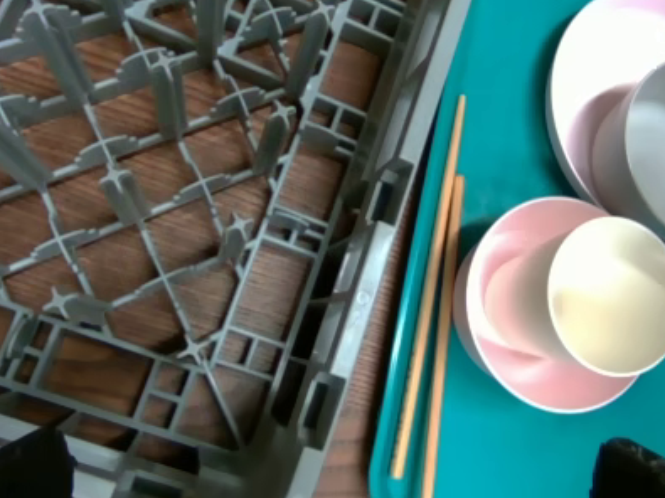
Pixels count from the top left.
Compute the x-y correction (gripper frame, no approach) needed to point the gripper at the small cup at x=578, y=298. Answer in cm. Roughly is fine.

12 right; 6 down

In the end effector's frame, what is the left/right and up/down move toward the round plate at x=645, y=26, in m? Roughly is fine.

0.22 right; 0.06 up

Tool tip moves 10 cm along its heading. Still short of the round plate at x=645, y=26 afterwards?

yes

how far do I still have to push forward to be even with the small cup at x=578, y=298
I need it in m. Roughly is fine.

0.16

